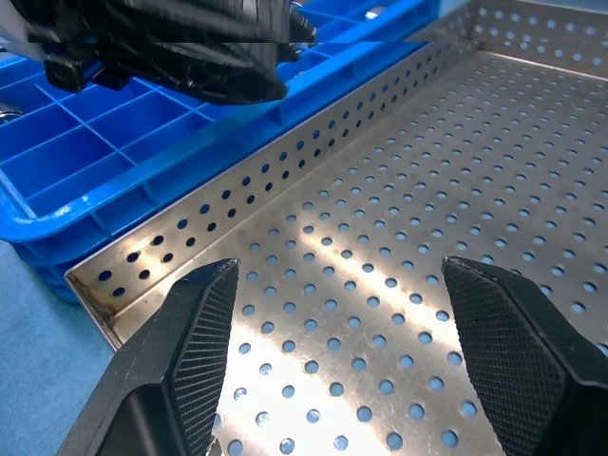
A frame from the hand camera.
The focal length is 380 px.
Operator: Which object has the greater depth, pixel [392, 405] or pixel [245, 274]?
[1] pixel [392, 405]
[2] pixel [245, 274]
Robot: 2
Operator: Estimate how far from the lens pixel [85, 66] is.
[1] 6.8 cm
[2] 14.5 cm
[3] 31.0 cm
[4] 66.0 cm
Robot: 2
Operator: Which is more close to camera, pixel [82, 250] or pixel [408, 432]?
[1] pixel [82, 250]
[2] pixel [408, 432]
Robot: 2
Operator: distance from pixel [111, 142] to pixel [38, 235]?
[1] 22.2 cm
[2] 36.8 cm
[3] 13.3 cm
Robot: 3
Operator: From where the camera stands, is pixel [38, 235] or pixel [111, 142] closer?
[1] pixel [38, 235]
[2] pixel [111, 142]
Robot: 1
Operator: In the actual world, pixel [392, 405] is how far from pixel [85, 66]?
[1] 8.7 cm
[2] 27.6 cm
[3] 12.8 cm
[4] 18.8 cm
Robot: 4
